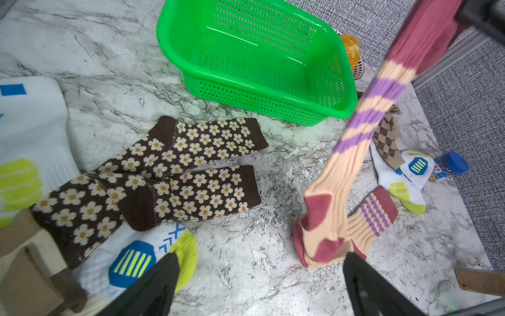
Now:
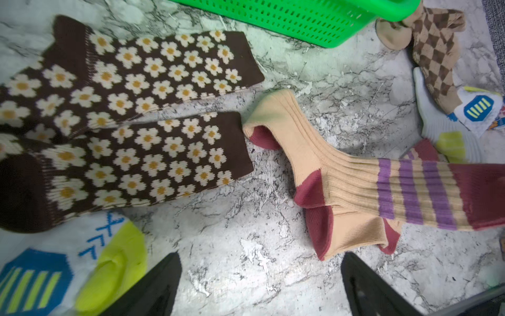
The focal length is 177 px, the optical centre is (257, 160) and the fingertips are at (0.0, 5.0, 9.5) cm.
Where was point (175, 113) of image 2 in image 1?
[214, 165]
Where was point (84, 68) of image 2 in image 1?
[170, 140]
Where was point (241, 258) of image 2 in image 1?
[252, 263]
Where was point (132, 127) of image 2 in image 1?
[192, 173]
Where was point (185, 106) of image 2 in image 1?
[220, 161]
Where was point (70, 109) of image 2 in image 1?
[162, 162]
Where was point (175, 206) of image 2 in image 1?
[211, 223]
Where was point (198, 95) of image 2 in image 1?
[229, 155]
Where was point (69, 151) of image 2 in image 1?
[164, 185]
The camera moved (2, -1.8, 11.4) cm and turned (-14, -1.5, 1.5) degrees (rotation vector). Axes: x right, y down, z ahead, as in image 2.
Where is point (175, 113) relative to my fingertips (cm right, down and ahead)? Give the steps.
Match in image 1: (214, 165)
Lens distortion: small
Corrected for the turn = (214, 165) rotated by (14, 1.5, -1.5) degrees = (218, 122)
Disparity in x = 218 - 175 = 43 px
Pixels from centre = 218 - 257 = -39 px
Depth = (focal length × move right - pixels from centre × move ahead) / disparity = (177 × 2 - (-39) × 11.4) / 43 = (354 - (-444.6)) / 43 = 798.6 / 43 = 18.6 cm
Right of the camera ≈ -8.8 cm
Down from the camera ≈ -4.7 cm
Offset = (right, down, depth) - fingertips = (-8.8, -4.7, 18.6) - (0.0, 5.0, 9.5) = (-8.8, -9.7, 9.1) cm
Between the fingers? no
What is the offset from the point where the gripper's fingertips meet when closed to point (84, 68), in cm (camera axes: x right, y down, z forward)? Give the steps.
Match in image 1: (170, 140)
Lens distortion: small
Corrected for the turn = (170, 140) rotated by (14, 1.5, -1.5) degrees = (170, 97)
Disparity in x = 170 - 84 = 86 px
Pixels from centre = 170 - 257 = -87 px
Depth = (focal length × move right - pixels from centre × move ahead) / disparity = (177 × 2 - (-87) × 11.4) / 86 = (354 - (-991.8)) / 86 = 1345.8 / 86 = 15.6 cm
Right of the camera ≈ -15.4 cm
Down from the camera ≈ -7.7 cm
Offset = (right, down, depth) - fingertips = (-15.4, -7.7, 15.6) - (0.0, 5.0, 9.5) = (-15.4, -12.7, 6.1) cm
Between the fingers? no
